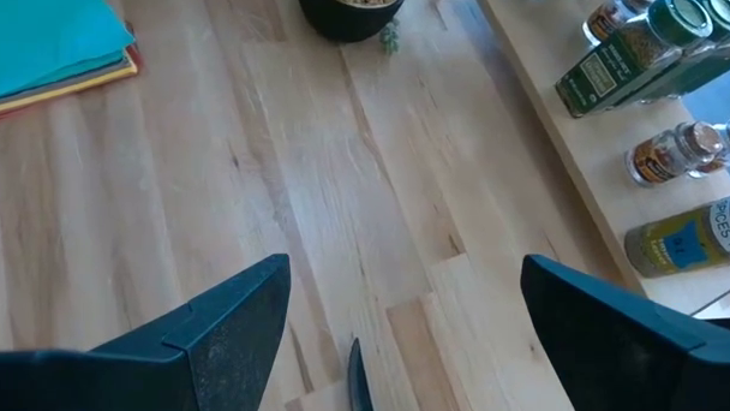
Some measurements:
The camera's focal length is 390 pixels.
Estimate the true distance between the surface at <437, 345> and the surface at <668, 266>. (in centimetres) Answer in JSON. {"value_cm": 18.8}
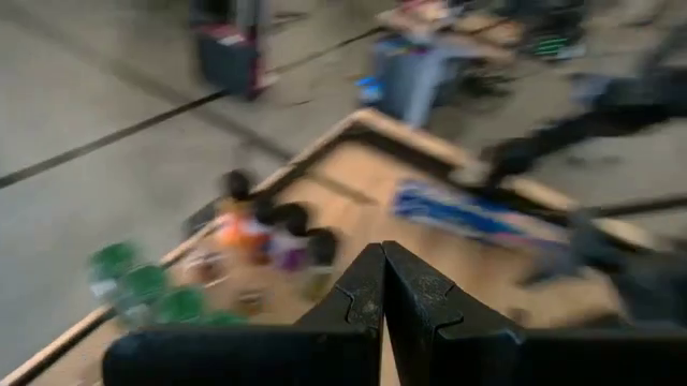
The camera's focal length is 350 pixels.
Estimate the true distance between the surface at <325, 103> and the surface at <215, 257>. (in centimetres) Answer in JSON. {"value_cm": 219.2}
